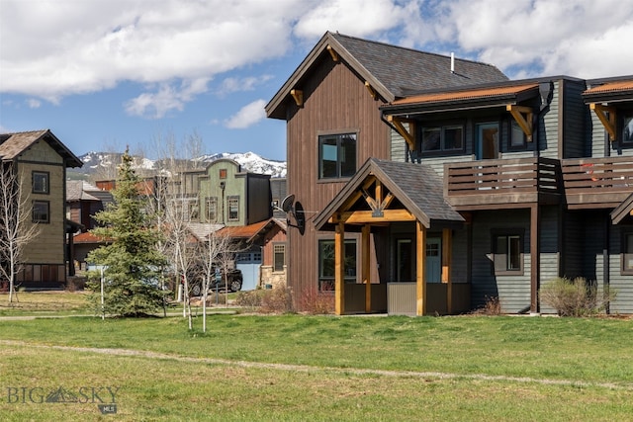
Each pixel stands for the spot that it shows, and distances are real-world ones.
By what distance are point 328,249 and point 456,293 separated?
5.83 m

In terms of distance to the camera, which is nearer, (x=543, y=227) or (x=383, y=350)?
(x=383, y=350)

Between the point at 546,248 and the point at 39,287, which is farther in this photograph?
the point at 39,287

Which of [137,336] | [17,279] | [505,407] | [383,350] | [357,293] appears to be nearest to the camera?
[505,407]

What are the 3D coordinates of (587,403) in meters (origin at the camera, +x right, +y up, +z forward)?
(3.80, -2.70, 16.25)

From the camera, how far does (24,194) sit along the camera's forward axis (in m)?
73.2

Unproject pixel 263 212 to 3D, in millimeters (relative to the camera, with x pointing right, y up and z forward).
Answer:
(-3612, -135, 79312)

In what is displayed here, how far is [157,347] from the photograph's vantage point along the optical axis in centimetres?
2545

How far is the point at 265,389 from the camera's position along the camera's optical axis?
1767 cm

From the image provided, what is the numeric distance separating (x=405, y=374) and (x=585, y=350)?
246 inches

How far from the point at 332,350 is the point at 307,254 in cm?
1478

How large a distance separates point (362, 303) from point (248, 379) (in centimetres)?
1798

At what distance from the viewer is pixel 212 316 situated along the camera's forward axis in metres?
36.8

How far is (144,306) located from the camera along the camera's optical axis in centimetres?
3838

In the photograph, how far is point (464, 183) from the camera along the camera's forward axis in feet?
113

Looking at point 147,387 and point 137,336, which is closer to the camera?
point 147,387

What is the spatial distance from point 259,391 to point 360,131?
2181cm

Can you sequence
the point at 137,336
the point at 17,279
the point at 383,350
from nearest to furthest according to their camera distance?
the point at 383,350, the point at 137,336, the point at 17,279

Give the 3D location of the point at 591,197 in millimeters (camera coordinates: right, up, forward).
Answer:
(7942, 399, 33500)

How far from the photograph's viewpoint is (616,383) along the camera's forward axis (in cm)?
1838

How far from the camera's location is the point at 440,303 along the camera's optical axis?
3450cm

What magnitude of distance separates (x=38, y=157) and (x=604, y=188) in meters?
48.6

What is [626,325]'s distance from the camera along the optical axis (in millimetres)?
28547
